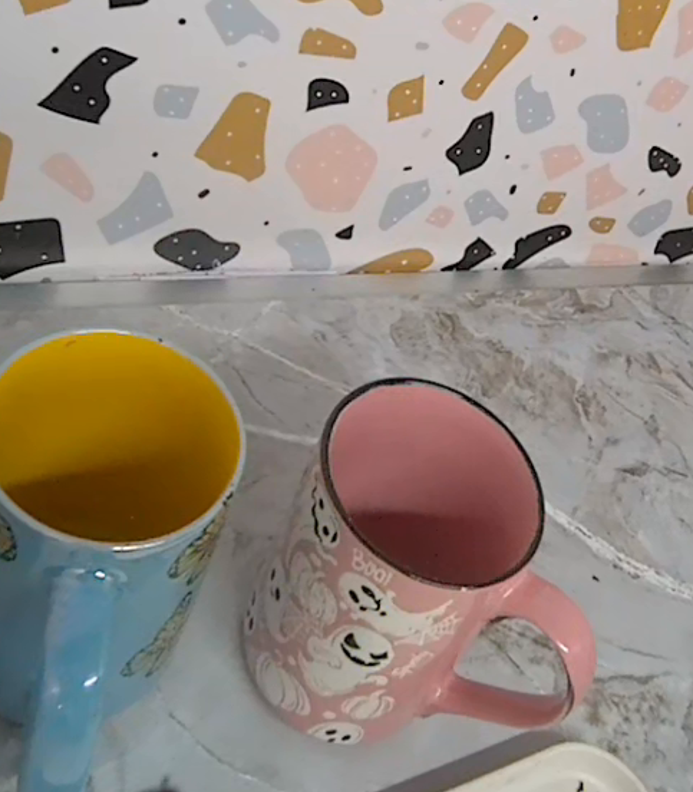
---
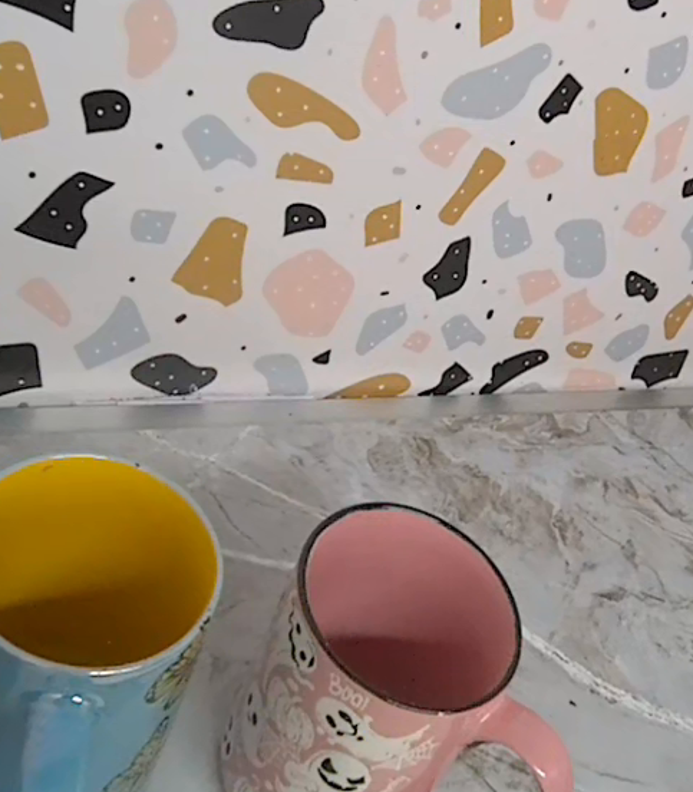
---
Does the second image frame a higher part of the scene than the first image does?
Yes

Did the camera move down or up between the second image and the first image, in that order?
Down

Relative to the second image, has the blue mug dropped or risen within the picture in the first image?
Risen

